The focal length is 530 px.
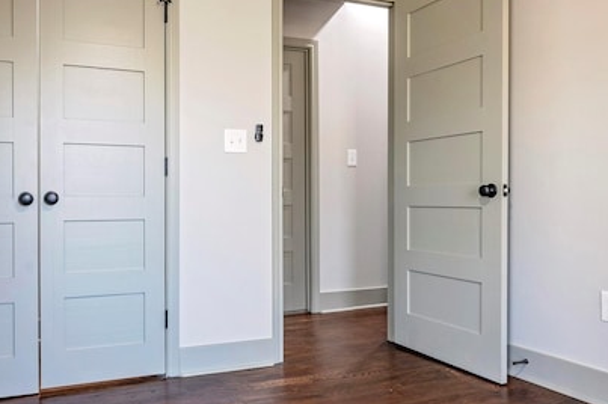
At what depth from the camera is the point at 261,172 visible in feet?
9.07

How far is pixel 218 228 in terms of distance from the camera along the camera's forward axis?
104 inches

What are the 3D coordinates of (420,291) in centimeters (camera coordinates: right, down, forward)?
(63, 50, 306)

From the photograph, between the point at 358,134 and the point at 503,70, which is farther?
the point at 358,134

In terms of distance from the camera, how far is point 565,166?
249 centimetres

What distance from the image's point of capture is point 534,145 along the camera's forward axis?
262 cm

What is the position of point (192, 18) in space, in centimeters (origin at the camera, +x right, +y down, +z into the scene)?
(-55, -90, 258)

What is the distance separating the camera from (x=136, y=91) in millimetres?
2460

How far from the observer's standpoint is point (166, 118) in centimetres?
252

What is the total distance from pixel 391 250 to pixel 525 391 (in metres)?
1.05

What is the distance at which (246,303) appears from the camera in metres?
2.73

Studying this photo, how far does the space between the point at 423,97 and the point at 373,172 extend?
1.39 m

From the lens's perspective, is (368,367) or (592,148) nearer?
(592,148)

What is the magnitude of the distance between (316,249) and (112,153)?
6.54 feet

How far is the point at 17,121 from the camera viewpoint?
2192mm

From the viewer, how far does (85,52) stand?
2.34 meters

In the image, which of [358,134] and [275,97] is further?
[358,134]

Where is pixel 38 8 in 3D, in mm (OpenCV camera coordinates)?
(-1170, -856, 2237)

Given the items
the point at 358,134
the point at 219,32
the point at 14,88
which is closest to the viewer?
the point at 14,88

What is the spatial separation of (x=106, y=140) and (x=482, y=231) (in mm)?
1825

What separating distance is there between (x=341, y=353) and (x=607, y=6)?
6.68ft

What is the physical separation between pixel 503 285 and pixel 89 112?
2062 millimetres

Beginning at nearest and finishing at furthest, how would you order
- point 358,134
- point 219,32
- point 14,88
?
1. point 14,88
2. point 219,32
3. point 358,134
